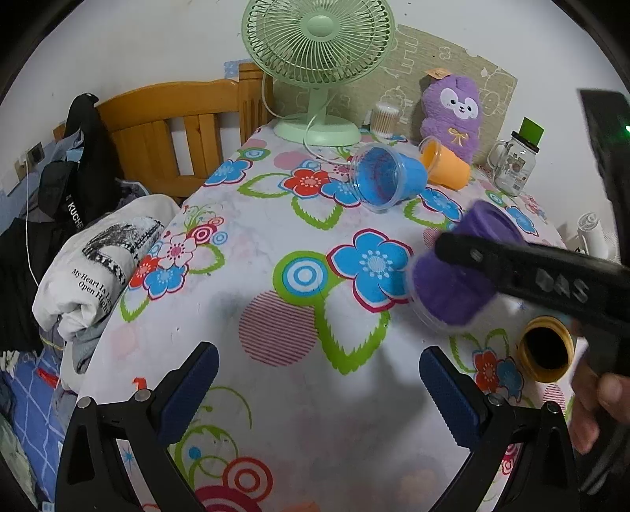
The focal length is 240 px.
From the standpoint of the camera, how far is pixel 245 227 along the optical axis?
23.2 centimetres

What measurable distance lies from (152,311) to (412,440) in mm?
217

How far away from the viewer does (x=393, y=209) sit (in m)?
0.279

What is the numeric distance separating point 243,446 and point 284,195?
25.3cm

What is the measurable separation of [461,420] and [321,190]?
0.277 m

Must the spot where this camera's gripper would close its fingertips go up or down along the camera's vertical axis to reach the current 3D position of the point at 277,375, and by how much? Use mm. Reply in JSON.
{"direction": "down", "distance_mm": 32}

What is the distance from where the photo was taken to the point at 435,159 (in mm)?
299

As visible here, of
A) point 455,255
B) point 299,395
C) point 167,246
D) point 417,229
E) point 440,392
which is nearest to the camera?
point 440,392

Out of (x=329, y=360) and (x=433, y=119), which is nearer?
(x=329, y=360)

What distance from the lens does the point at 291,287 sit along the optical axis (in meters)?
0.194

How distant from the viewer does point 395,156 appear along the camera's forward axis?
0.222 m

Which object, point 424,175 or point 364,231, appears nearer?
point 364,231

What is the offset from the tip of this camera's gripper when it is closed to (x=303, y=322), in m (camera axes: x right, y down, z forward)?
(-0.010, 0.001, 0.045)

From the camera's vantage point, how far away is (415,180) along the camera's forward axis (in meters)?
0.253

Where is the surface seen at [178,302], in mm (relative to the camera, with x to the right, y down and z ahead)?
(-112, 22, 172)

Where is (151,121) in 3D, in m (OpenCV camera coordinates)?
(-0.461, -0.425, 0.452)

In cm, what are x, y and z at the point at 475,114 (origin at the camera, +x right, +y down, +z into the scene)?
(33.1, -33.6, 34.1)

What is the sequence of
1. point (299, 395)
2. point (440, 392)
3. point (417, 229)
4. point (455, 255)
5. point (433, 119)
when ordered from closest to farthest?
point (440, 392), point (455, 255), point (299, 395), point (417, 229), point (433, 119)

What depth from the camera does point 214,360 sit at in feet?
0.344

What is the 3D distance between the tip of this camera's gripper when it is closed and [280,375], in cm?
4.4

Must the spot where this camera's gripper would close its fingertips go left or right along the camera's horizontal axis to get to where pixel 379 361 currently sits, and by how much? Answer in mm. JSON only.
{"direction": "right", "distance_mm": 45}

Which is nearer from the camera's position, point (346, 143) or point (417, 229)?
point (417, 229)

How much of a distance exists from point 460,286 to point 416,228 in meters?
0.142

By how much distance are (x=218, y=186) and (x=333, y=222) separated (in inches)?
6.17

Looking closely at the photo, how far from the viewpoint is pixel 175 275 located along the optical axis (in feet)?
0.615

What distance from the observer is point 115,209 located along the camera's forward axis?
558 mm

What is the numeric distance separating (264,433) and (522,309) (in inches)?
11.20
